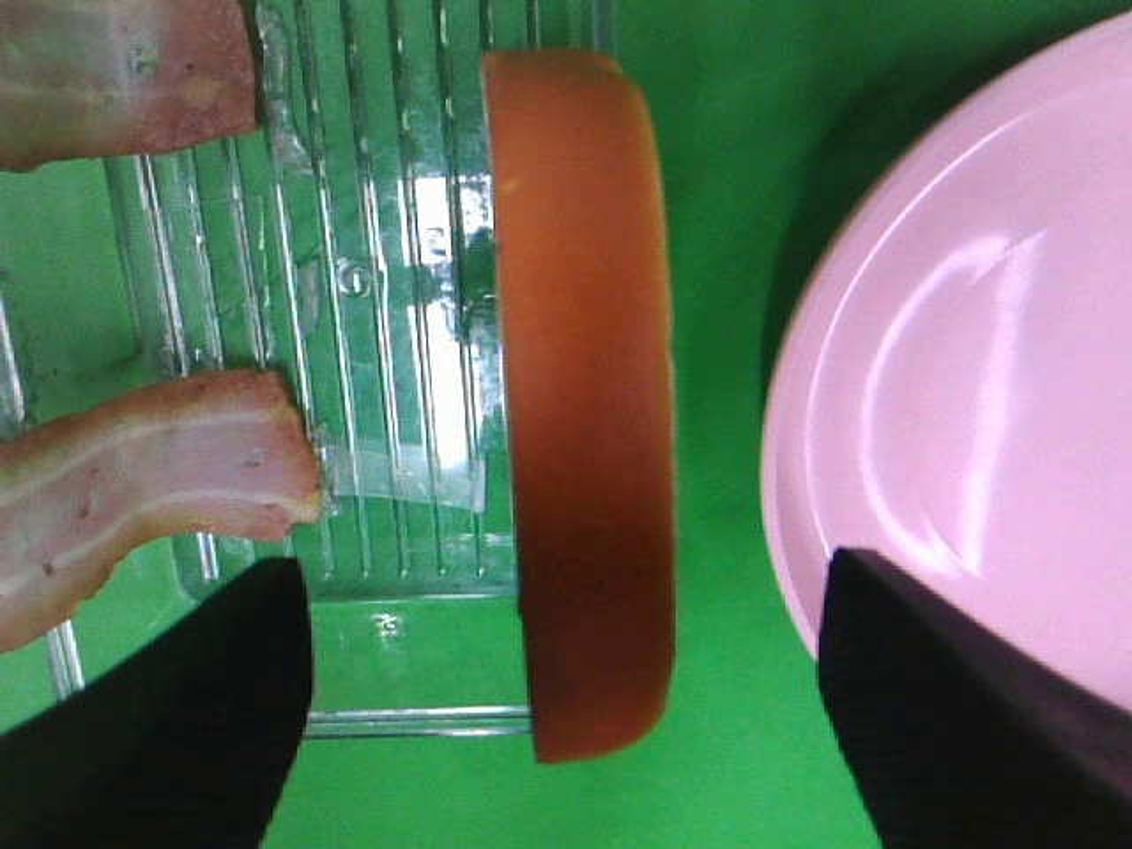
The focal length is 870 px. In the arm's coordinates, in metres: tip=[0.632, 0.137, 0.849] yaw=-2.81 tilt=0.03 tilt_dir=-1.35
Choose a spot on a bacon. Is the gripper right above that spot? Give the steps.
Bacon: at (206, 451)
Where the gripper would land: (561, 615)
Gap right in the image: about -0.091 m
Gap up in the image: about -0.026 m, ignoring height (the point only appears above the landing spot because of the viewpoint)
Image right, in the arm's axes = (cos(yaw), sin(yaw)) = (cos(-2.81), sin(-2.81)) = (-0.946, -0.326)
Image up, in the arm's axes = (-sin(yaw), cos(yaw)) = (0.326, -0.946)
Move = gap right * image right + gap up * image up = -0.091 * (-0.946, -0.326) + (-0.026) * (0.326, -0.946) = (0.078, 0.054) m
New position = tip + move = (0.632, 0.137) + (0.078, 0.054) = (0.710, 0.191) m
Length of the move = sqrt(0.078^2 + 0.054^2) = 0.095 m
Lined up (within 0.02 m)? 0.095 >= 0.02, so no
